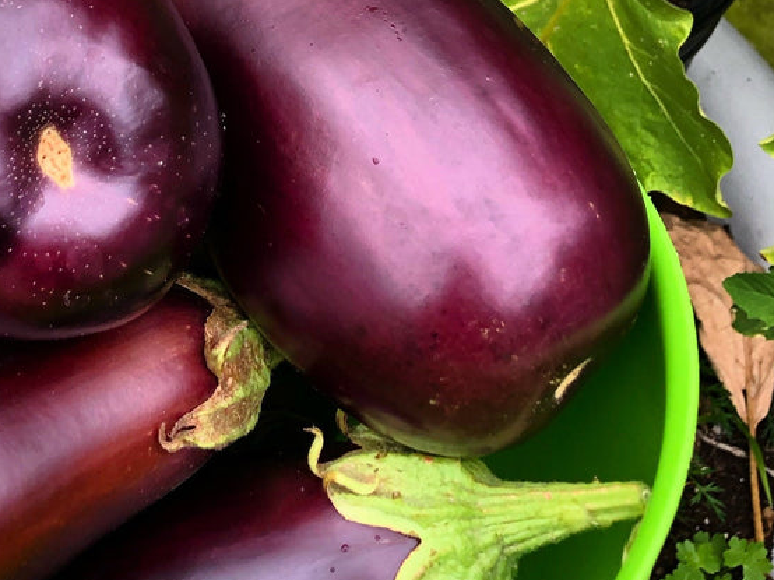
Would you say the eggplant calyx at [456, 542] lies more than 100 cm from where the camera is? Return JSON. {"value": false}
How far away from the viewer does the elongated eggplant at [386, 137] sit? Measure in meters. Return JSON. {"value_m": 0.582}
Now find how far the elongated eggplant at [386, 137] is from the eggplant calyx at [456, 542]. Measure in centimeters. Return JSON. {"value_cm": 11.6}
